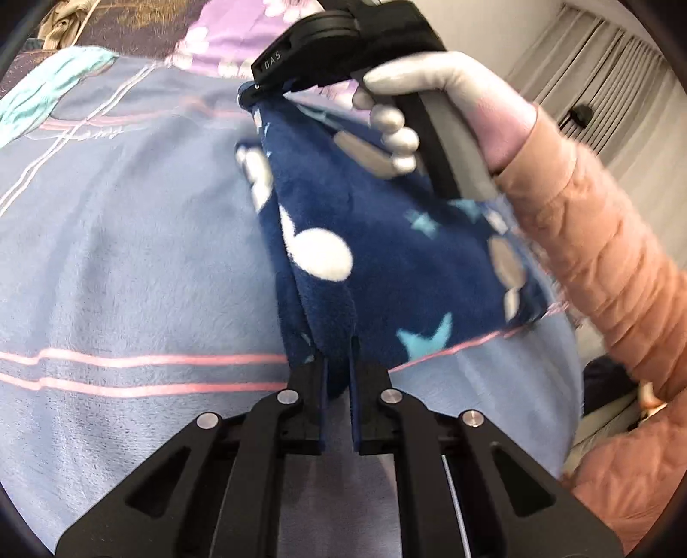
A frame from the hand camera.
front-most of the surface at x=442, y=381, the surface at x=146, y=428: The surface at x=146, y=428
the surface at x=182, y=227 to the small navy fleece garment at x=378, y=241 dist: 4.5 inches
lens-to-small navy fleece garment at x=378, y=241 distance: 5.8 inches
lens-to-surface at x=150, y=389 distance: 3.0 inches
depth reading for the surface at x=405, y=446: 2.2 inches
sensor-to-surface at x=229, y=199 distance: 6.5 inches
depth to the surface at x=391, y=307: 5.4 inches
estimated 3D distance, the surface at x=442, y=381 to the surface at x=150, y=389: 6.2 inches
